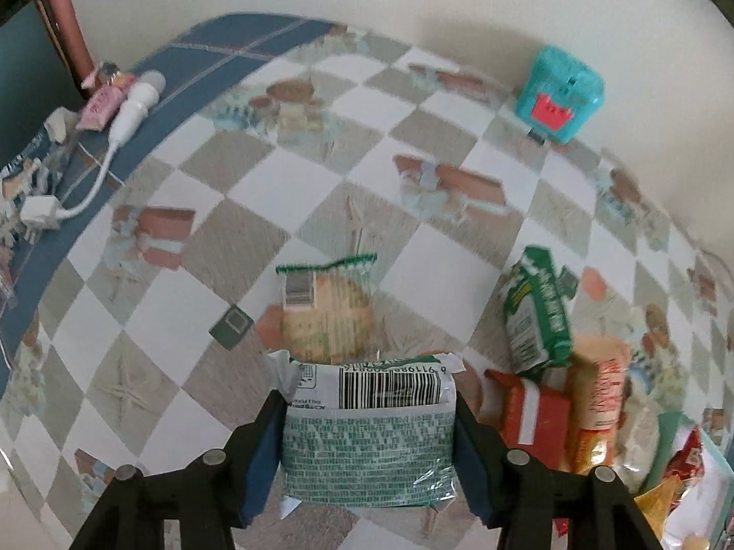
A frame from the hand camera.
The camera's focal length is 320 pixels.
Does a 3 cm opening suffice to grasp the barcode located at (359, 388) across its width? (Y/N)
Y
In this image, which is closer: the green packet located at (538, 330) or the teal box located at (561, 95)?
The green packet
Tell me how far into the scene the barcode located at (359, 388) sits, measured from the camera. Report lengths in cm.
Around 9.8 cm
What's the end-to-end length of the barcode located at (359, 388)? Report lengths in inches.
Around 1.3 in
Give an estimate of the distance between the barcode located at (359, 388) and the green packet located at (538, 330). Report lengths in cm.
Around 11.0 cm
